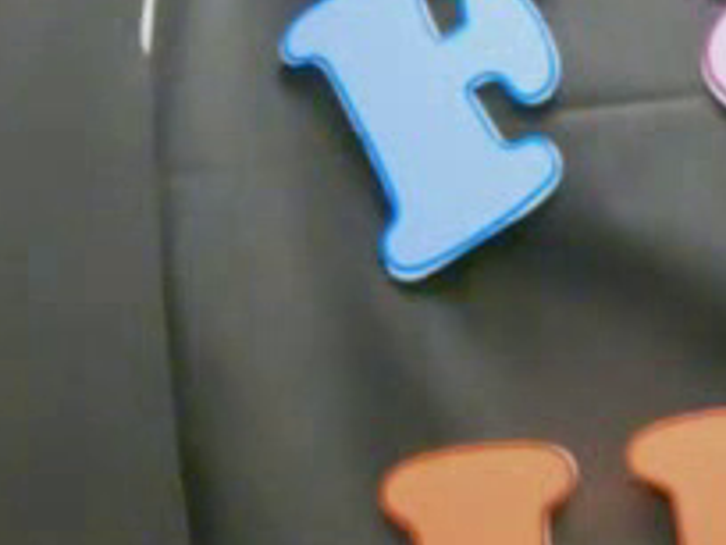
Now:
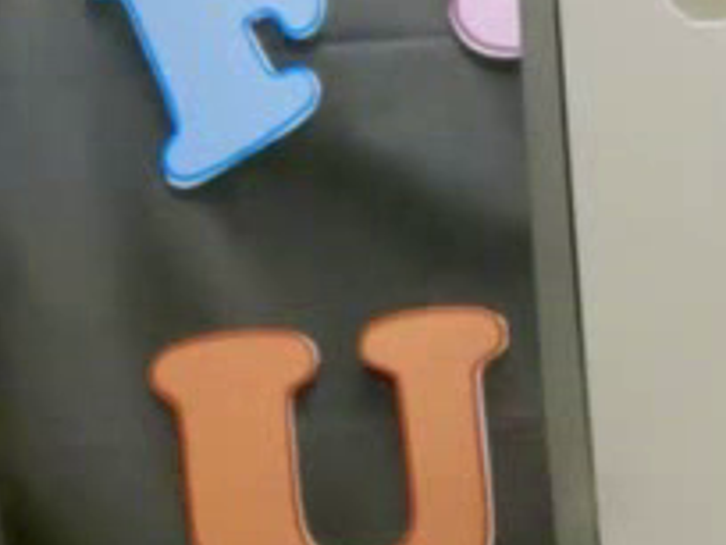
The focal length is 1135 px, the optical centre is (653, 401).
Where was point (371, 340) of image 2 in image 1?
[639, 449]
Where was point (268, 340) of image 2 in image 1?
[516, 452]
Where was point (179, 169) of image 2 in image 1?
[402, 258]
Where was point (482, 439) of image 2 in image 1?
out of view
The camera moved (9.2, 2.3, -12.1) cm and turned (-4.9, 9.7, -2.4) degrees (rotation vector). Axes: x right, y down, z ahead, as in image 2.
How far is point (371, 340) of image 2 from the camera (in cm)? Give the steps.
Match in image 1: (639, 449)
Lens distortion: too large to triangulate
Estimated depth ~ 95.3 cm
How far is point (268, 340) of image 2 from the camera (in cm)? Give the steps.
Match in image 1: (516, 452)
Lens distortion: too large to triangulate
Estimated depth ~ 95.0 cm
